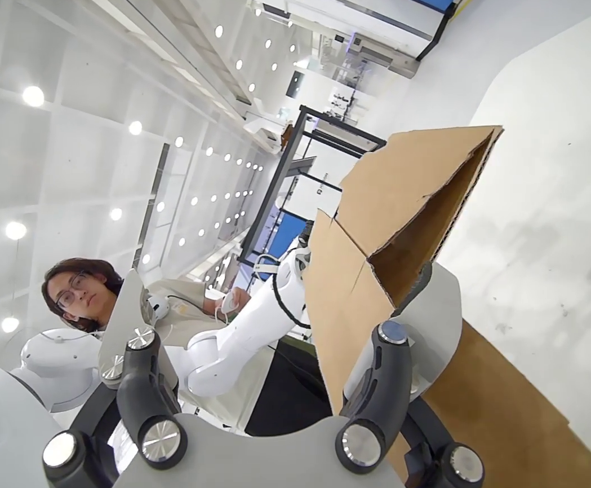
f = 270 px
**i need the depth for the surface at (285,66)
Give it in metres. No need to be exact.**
About 5.3 metres

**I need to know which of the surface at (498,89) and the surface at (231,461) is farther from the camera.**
The surface at (498,89)

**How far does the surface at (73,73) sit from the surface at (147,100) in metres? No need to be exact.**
About 1.1 metres

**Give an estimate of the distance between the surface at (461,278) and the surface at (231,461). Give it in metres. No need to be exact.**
About 0.4 metres

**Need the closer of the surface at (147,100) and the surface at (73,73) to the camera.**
The surface at (73,73)

